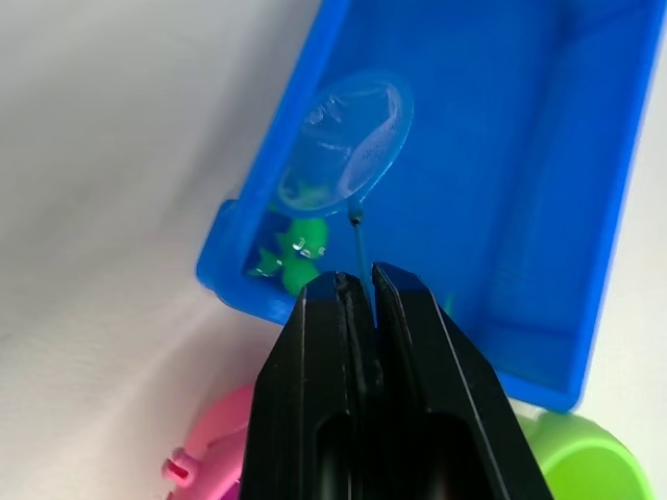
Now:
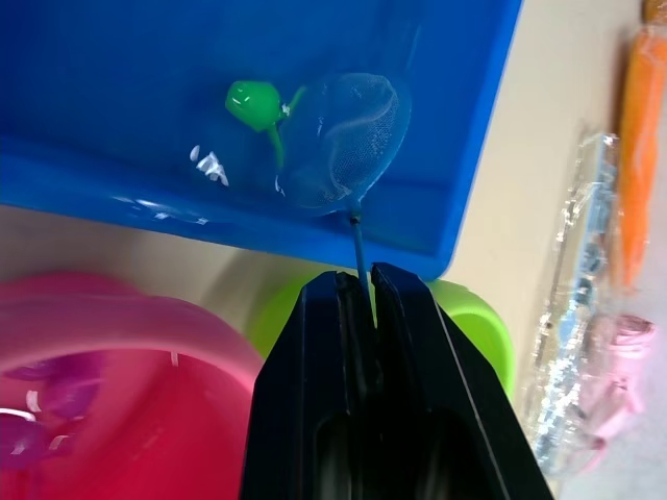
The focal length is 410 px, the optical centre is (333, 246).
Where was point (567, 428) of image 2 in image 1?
out of view
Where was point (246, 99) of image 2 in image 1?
moved
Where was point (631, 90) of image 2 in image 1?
out of view
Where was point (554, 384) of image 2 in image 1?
out of view
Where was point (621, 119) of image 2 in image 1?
out of view
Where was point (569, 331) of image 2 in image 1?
out of view
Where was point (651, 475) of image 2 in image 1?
out of view
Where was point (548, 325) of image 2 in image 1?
out of view
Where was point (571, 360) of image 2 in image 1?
out of view
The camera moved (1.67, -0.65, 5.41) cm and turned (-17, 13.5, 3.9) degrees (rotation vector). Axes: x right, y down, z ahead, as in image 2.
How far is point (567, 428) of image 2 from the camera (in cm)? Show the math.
In image 1: out of view, so can't triangulate
Estimated depth: about 43.4 cm
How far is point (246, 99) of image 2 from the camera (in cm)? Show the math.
In image 1: it moved, so can't triangulate
Estimated depth: about 16.0 cm
